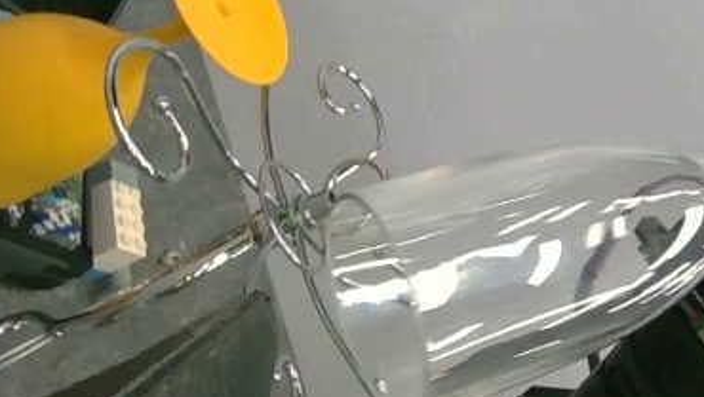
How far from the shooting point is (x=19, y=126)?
39.6 centimetres

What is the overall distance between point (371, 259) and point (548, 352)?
0.045 metres

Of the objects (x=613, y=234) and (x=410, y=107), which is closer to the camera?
(x=613, y=234)

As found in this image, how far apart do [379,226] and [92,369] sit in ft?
1.917

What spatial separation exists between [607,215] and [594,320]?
0.024 meters

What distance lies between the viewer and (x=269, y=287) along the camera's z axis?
1000mm

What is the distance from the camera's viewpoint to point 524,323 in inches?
6.96

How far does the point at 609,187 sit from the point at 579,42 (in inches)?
30.56

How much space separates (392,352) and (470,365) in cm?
1.7

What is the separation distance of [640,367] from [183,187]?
2.208ft

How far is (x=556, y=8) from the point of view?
3.045 feet

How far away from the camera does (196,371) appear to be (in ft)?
0.385

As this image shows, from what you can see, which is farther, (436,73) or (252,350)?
(436,73)

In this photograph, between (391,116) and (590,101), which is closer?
(590,101)

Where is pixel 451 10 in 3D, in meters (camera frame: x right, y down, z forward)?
(0.122, -0.226, 0.987)

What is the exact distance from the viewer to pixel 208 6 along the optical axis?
0.360 m

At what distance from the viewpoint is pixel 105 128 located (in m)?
0.407

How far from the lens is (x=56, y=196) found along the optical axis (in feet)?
2.164

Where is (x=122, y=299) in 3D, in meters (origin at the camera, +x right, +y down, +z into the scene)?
(-0.101, 0.046, 0.402)

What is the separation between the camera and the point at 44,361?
0.674 m

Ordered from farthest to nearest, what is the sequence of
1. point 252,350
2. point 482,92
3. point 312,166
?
point 312,166 > point 482,92 > point 252,350

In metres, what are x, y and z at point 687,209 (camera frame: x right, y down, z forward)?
(0.080, 0.003, 0.185)

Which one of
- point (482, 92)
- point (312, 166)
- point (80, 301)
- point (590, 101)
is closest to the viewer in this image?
point (80, 301)
